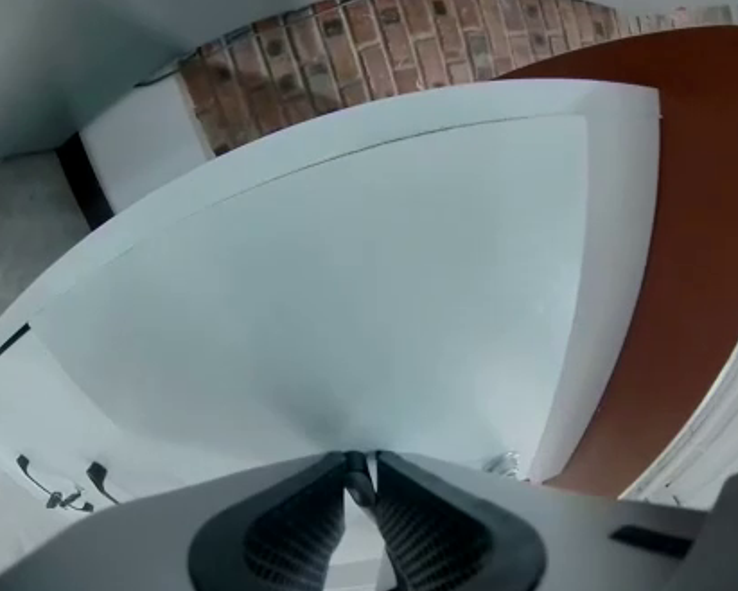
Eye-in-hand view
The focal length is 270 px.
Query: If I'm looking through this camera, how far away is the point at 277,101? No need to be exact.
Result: about 48 centimeters
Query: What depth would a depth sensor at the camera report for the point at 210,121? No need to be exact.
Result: about 48 centimeters
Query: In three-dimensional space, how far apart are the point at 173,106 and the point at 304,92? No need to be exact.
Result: about 27 centimeters
